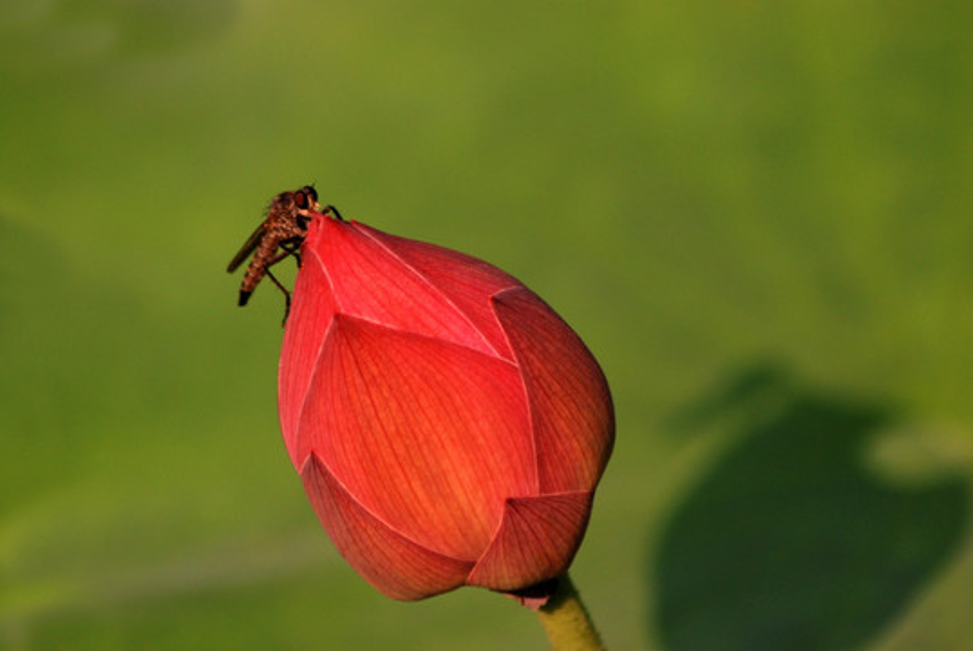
How far is the robber fly from me, looking through this camera? (in cm) -> 28.2 cm
I want to know how far the red lotus bud located at (438, 416) is from the camera. (in cm) -> 24.4 cm
Camera distance of the point at (469, 415)? (in cm) -> 24.3 cm
Kindly provide the distance between the red lotus bud located at (438, 416) and the robber fly located at (277, 239). (in cm) -> 5.2 cm
Calculate the distance from the point at (536, 494) to the point at (469, 451). (in cm) -> 1.1 cm
Taking 52 cm as the threshold, is the point at (536, 494) beyond it from the camera? True or false? -> false
Tell me how far into the scene the point at (469, 451) sits, measured from the camera. (in cm) -> 24.3 cm
